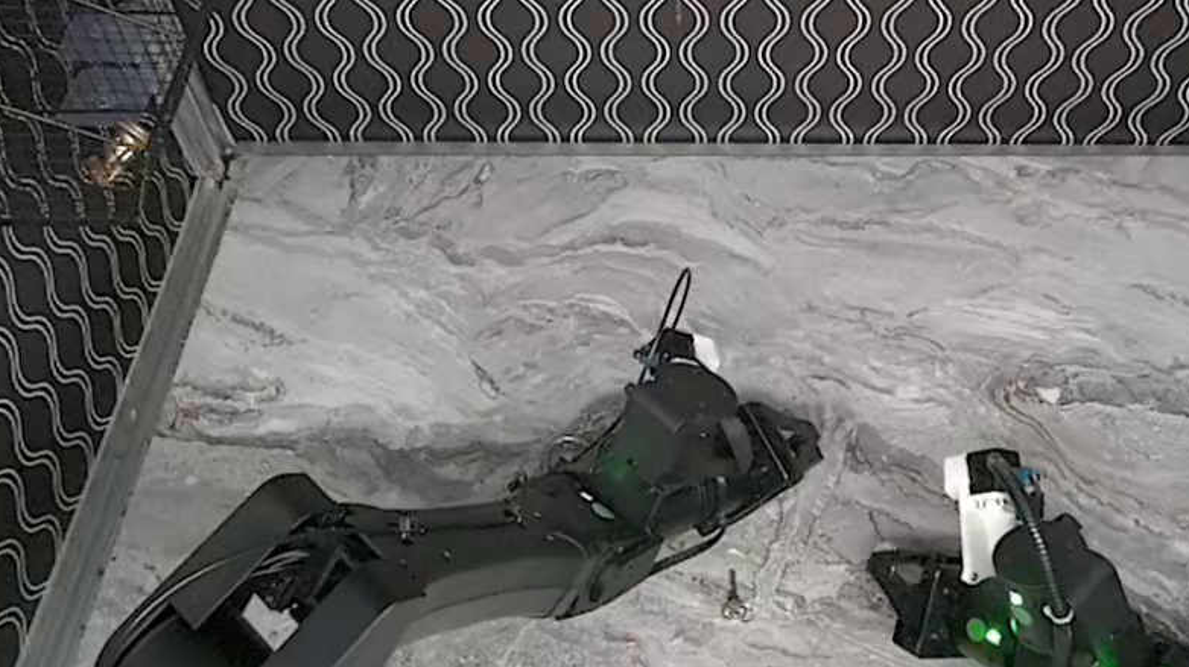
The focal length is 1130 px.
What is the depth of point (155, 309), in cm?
115.8
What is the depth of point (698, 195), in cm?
119.0
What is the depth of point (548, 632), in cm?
89.8
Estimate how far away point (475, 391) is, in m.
1.04
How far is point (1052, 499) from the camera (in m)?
0.97
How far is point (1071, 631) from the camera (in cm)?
65.3
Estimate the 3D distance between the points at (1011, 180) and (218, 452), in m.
0.83
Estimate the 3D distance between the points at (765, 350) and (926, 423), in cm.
16.2
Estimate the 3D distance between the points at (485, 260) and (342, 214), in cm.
16.6
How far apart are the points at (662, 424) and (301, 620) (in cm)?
24.4
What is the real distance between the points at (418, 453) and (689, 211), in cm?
37.1
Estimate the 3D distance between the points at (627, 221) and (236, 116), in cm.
45.1
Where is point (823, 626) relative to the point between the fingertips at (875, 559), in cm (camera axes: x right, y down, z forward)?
-3.5, 6.3, 3.7
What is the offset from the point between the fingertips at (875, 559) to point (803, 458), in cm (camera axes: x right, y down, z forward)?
-5.6, -8.1, -2.0
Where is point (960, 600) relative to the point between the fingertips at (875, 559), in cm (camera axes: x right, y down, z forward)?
4.2, 0.3, -9.9
